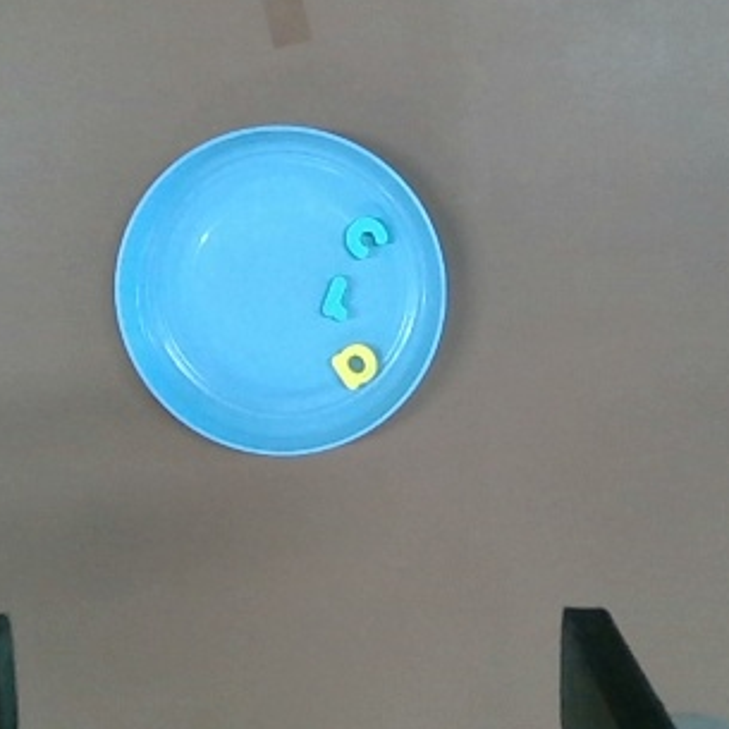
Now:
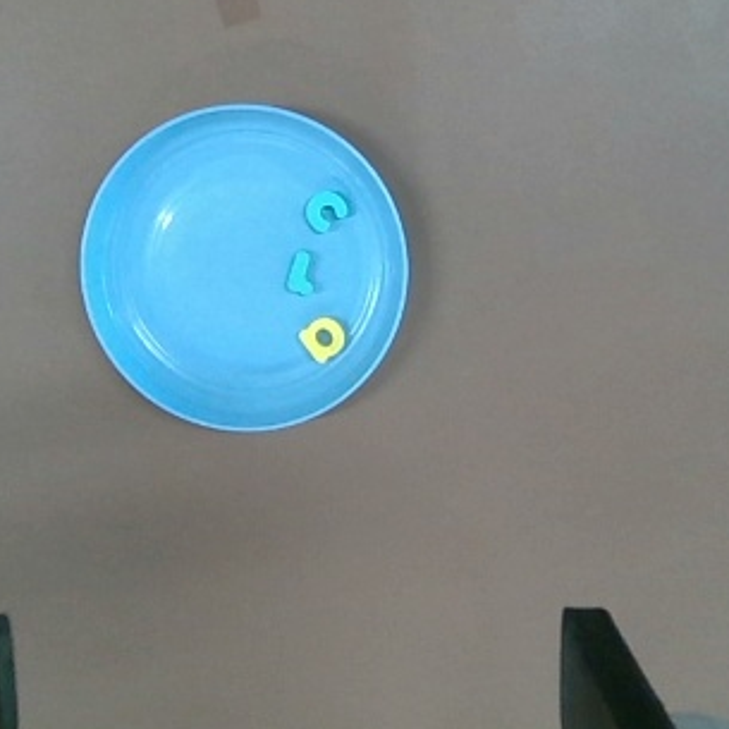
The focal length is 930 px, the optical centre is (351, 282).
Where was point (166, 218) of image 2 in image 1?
[202, 236]
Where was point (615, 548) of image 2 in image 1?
[637, 591]
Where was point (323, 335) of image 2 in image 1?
[356, 362]
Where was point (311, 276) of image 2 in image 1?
[347, 301]
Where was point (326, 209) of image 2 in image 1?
[365, 235]
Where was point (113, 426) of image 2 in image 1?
[137, 442]
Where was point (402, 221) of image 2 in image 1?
[442, 251]
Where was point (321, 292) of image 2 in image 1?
[355, 319]
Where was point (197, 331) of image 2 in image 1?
[228, 350]
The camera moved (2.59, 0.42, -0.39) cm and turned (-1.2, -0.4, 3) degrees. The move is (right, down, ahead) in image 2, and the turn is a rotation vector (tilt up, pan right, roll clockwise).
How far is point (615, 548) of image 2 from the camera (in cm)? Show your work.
In image 1: (637, 591)
Lens distortion: small
Without the rotation = (637, 591) rotated by (1.2, 0.4, -3) degrees = (657, 555)
Disparity in x = 657 - 615 = 42 px
Pixels from centre = 657 - 351 = 306 px
Depth = (focal length * move right - pixels from centre * move ahead) / disparity = (930 * 2.59 - 306 * (-0.39)) / 42 = (2408.7 - (-119.34)) / 42 = 2528.04 / 42 = 60.2 cm
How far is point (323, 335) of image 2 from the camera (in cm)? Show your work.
In image 1: (356, 362)
Lens distortion: small
Without the rotation = (356, 362) rotated by (1.2, 0.4, -3) degrees = (366, 342)
Disparity in x = 366 - 323 = 43 px
Pixels from centre = 366 - 351 = 15 px
Depth = (focal length * move right - pixels from centre * move ahead) / disparity = (930 * 2.59 - 15 * (-0.39)) / 43 = (2408.7 - (-5.85)) / 43 = 2414.55 / 43 = 56.2 cm
